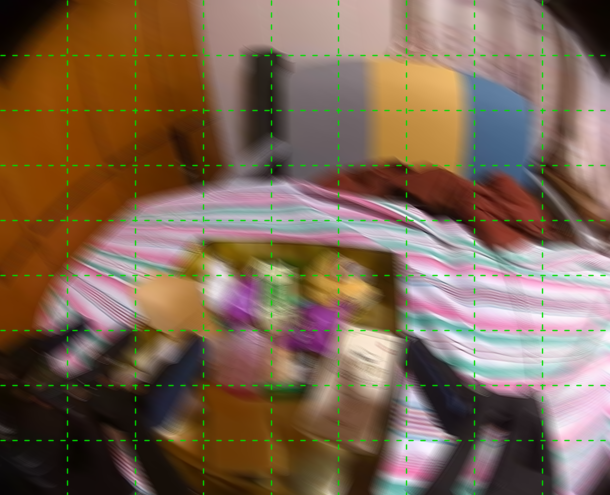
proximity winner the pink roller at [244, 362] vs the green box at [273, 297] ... The pink roller
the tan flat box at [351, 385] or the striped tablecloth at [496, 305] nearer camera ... The tan flat box
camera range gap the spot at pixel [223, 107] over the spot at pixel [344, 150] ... 241 millimeters
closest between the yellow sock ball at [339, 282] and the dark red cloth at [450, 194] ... The yellow sock ball
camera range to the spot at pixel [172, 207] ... 539 millimeters
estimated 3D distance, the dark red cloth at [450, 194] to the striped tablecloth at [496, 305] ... 213 millimeters
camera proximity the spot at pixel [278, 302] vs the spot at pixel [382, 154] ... The spot at pixel [278, 302]
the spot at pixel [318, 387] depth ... 155 millimeters
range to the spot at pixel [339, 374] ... 161 millimeters
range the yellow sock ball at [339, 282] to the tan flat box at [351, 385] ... 108 millimeters
